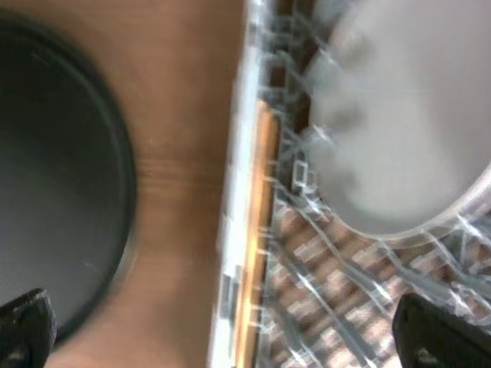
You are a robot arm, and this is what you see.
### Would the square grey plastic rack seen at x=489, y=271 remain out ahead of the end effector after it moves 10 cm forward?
Yes

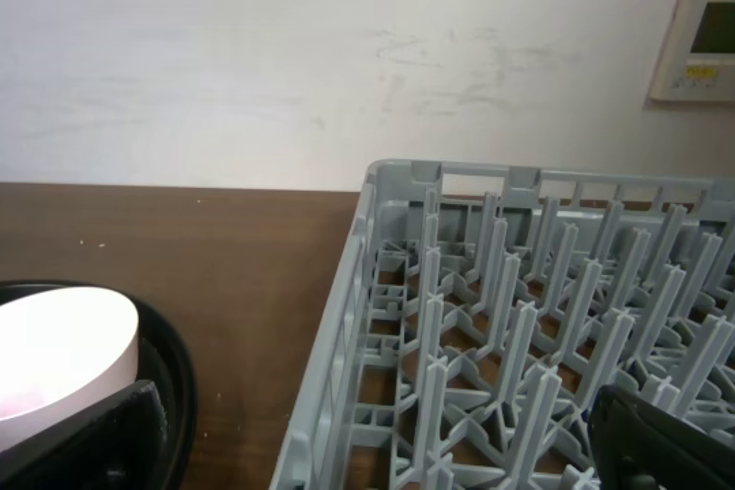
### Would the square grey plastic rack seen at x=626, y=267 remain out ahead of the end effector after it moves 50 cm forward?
No

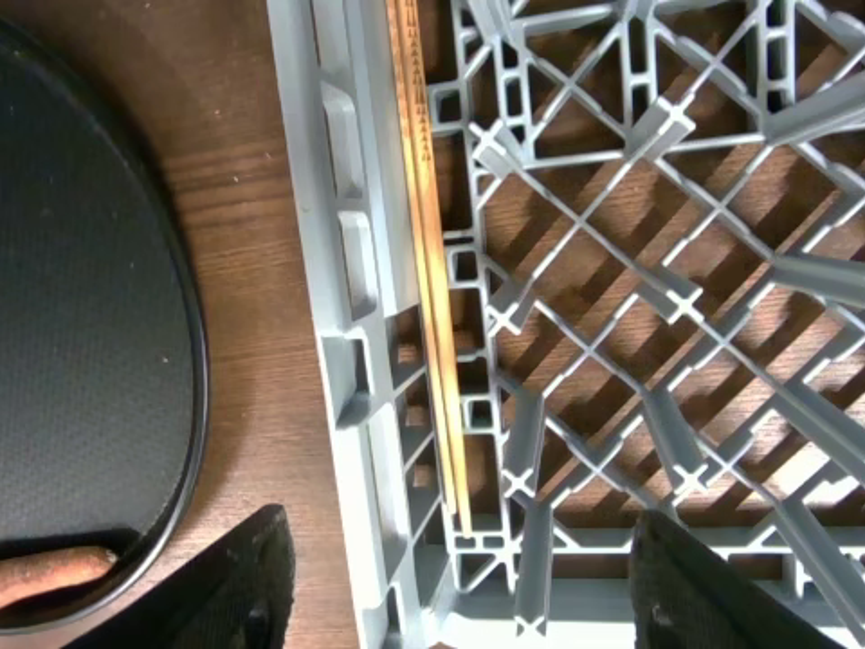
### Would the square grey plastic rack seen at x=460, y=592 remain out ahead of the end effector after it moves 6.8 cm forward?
Yes

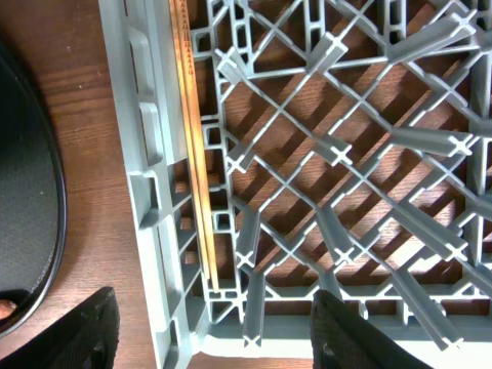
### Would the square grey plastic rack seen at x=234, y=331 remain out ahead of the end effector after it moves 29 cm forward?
No

